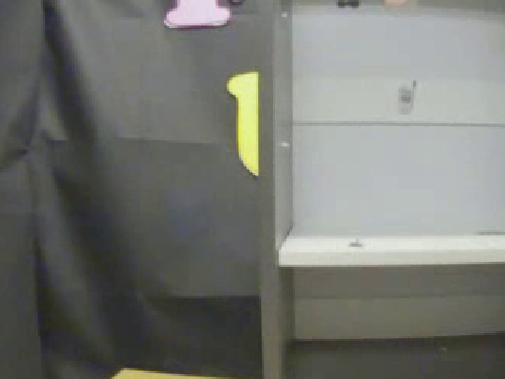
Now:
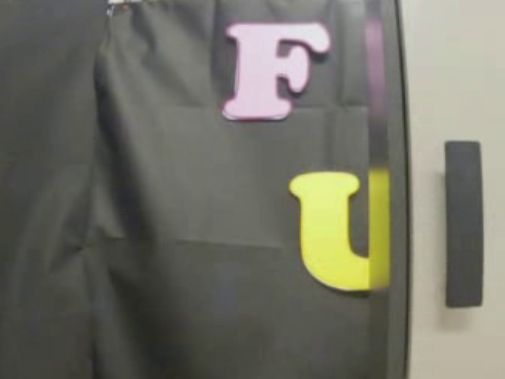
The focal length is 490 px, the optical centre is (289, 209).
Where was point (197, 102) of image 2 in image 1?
[140, 13]
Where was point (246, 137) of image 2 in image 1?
[186, 43]
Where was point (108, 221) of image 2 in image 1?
[52, 126]
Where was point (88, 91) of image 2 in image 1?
[36, 9]
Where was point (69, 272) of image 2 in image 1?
[14, 174]
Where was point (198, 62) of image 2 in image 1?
out of view
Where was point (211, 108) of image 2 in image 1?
[153, 18]
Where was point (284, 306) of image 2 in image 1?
[220, 200]
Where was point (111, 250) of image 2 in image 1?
[55, 153]
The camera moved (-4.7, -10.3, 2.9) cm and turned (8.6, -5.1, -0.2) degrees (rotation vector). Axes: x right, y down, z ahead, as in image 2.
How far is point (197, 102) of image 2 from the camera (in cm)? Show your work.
In image 1: (140, 13)
Lens distortion: too large to triangulate
Depth ≈ 130.6 cm
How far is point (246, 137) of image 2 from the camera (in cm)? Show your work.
In image 1: (186, 43)
Lens distortion: too large to triangulate
Depth ≈ 128.4 cm
